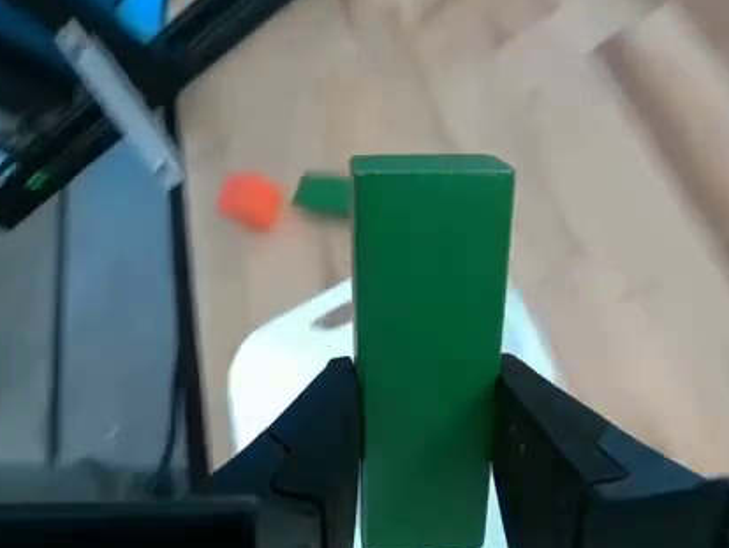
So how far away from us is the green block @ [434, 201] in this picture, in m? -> 0.085 metres
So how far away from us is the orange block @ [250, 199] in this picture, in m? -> 0.399 metres
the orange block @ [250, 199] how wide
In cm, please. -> 4.3 centimetres
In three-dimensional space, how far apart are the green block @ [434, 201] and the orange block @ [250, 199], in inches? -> 13.0 inches
